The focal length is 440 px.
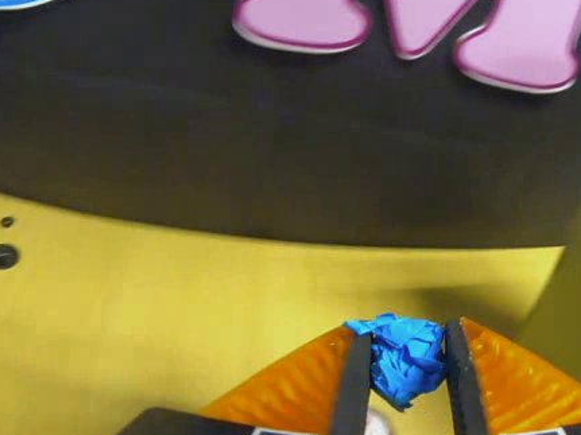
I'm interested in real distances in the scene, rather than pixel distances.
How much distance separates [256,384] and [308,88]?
33.8 cm

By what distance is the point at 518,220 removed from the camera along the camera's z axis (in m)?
0.50

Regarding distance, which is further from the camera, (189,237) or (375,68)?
(189,237)

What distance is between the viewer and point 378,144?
43.2 cm

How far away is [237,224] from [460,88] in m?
0.30

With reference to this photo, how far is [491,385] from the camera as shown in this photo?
0.09m

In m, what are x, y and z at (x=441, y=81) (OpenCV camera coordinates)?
(0.143, -0.148, 0.376)

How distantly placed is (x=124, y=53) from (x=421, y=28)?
277mm

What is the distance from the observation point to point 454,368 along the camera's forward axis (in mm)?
111

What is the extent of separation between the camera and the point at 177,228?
52.1 cm

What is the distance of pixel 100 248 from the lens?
0.47 metres

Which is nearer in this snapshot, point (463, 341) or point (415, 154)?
point (463, 341)

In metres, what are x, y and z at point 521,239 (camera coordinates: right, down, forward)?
(0.304, 0.044, 0.521)

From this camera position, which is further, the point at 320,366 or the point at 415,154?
the point at 415,154

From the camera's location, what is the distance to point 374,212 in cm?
49.9

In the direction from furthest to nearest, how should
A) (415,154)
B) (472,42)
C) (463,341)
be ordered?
(415,154) → (472,42) → (463,341)

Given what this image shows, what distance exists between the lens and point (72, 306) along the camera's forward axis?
397 mm

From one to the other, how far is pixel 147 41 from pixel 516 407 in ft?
1.29

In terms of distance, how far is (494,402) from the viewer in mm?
86

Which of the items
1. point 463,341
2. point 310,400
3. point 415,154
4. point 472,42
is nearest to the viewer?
point 310,400

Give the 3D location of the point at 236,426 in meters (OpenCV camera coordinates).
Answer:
(-0.014, 0.049, 0.080)

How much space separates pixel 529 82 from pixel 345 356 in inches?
14.94

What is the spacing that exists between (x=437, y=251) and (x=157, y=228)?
35.6 centimetres
